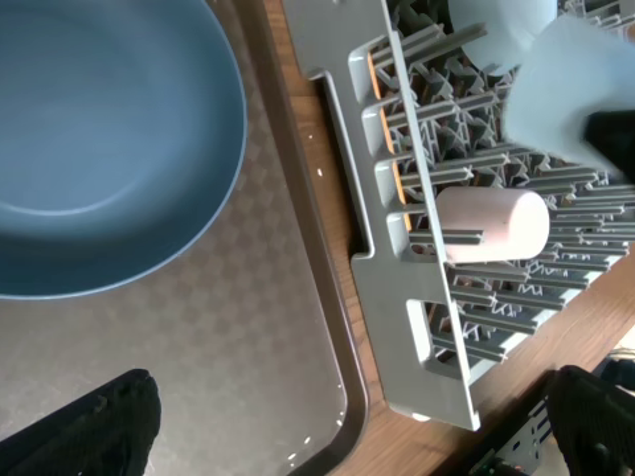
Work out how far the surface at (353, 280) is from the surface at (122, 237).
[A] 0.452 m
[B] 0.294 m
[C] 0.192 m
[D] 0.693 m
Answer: [C] 0.192 m
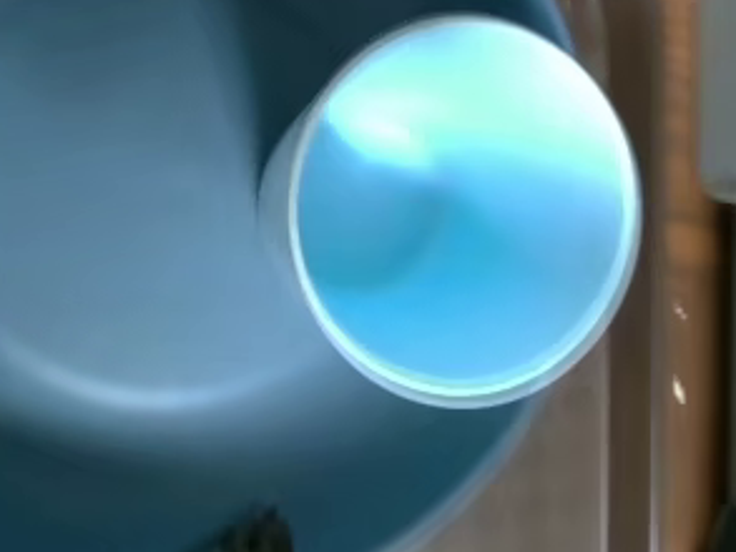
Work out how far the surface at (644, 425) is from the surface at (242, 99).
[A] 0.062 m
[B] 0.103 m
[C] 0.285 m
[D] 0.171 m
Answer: [D] 0.171 m
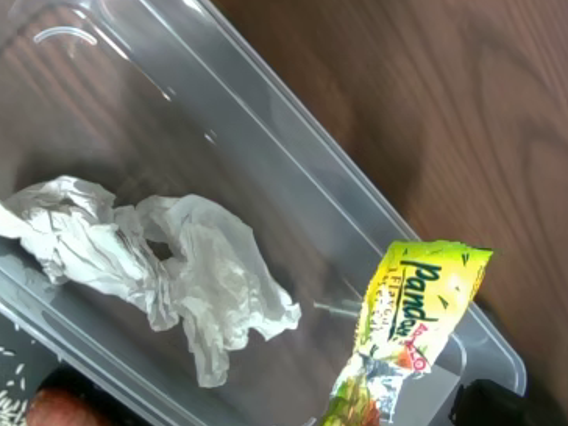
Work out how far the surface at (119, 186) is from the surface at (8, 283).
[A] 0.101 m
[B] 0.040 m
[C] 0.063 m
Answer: [A] 0.101 m
